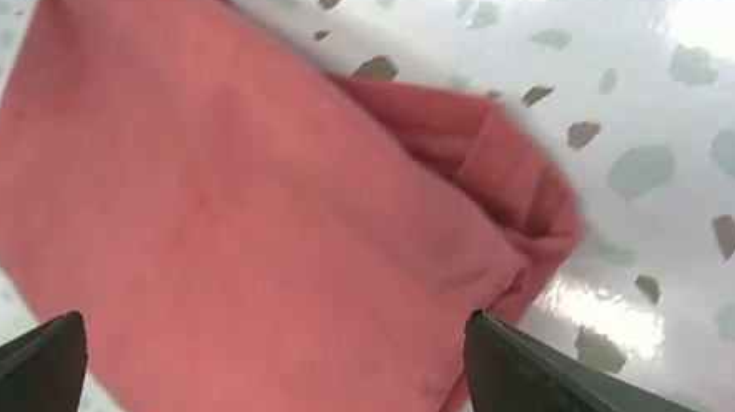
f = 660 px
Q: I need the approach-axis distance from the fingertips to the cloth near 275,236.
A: about 9.1 centimetres
